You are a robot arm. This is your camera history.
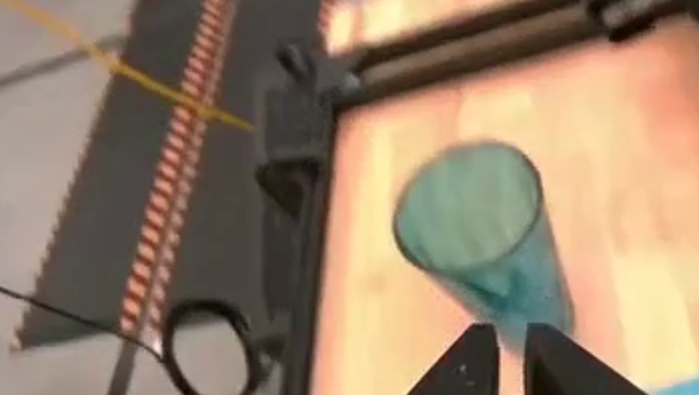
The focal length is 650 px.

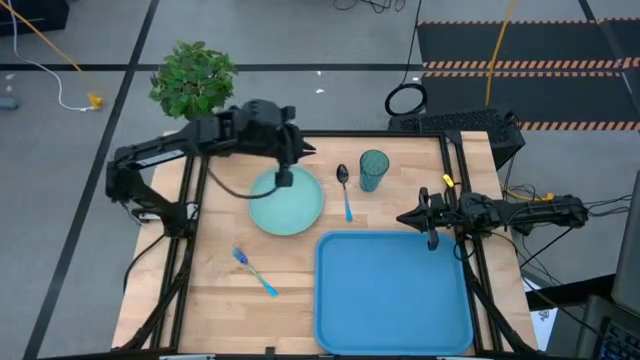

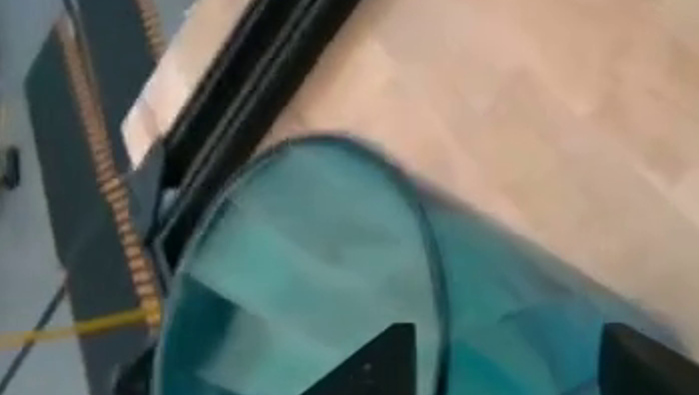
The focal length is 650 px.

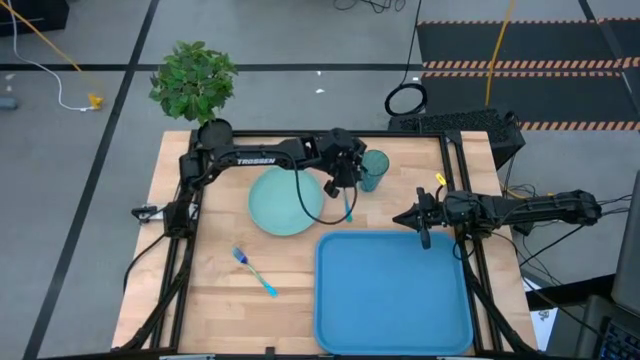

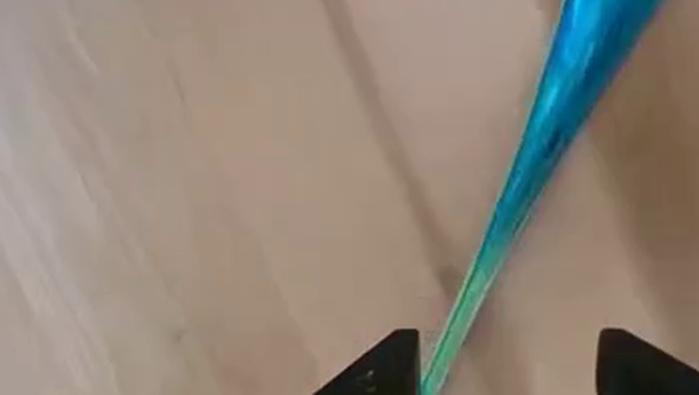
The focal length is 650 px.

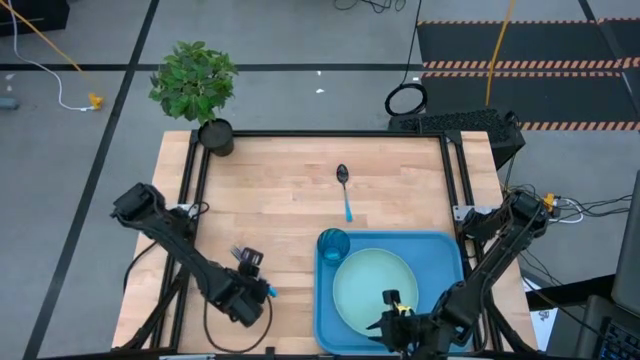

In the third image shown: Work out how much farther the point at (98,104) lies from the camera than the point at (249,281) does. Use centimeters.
approx. 256.3 cm
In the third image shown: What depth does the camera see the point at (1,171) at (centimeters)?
approx. 328.5 cm
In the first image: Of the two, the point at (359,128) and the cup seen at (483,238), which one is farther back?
the point at (359,128)
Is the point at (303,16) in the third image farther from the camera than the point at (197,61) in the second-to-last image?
yes
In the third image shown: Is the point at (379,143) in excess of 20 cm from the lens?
yes
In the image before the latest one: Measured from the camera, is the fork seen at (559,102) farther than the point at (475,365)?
no
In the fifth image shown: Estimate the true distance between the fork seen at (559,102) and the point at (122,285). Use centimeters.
approx. 14.4 cm
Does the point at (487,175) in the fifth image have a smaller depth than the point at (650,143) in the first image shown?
yes
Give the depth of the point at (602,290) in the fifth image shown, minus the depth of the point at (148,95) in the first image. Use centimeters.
-233.5 cm
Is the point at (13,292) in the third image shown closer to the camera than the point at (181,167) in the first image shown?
no
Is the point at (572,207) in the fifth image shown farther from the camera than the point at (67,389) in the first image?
no
